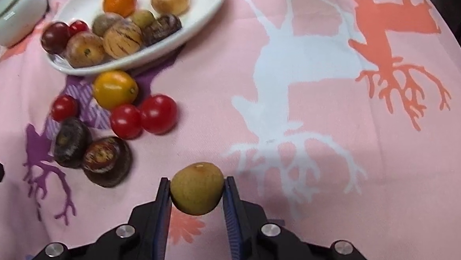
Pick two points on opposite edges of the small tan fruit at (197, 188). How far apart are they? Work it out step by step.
Actual size ≈ 2.7 cm
Edge pixels: (197, 162), (197, 216)
Size in the image = 216 − 162 = 54 px
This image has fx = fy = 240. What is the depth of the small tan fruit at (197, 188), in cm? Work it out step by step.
Distance = focal length × actual size / size in the image = 240 × 2.7 / 54 = 12.0 cm
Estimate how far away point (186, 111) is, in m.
0.208
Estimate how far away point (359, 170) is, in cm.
14.9
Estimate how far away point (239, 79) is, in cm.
21.0
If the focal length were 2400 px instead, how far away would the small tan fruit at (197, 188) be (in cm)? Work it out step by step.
Distance = focal length × actual size / size in the image = 2400 × 2.7 / 54 = 120.0 cm
